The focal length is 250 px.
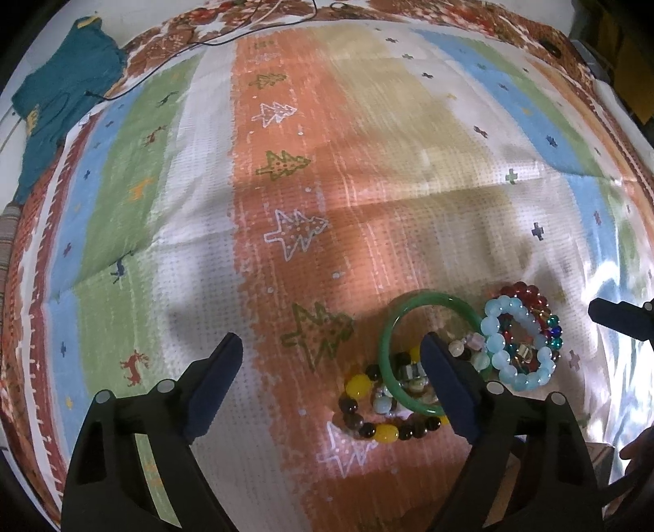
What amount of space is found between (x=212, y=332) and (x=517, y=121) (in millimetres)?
373

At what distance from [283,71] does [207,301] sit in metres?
0.264

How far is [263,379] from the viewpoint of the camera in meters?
0.129

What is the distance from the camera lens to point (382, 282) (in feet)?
0.486

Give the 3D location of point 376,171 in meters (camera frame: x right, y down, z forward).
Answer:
(0.033, -0.073, 0.173)

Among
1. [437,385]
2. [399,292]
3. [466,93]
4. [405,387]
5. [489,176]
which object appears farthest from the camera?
[466,93]

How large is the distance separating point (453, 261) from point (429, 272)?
0.77 inches

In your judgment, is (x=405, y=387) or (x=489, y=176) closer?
(x=405, y=387)

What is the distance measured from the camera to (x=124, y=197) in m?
0.175

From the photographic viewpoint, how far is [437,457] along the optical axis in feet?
0.375

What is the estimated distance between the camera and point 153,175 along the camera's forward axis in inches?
7.08

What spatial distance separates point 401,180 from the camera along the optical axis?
6.70 inches

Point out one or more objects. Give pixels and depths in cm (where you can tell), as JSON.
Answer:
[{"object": "striped cloth", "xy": [368, 164], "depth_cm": 17.6}, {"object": "green bangle", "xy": [386, 360]}]

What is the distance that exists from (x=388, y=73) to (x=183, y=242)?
0.275m

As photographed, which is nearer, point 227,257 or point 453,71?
point 227,257

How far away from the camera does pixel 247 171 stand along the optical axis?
0.577 ft

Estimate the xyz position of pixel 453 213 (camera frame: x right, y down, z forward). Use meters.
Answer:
(0.086, -0.040, 0.161)

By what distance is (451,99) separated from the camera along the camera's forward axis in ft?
0.675
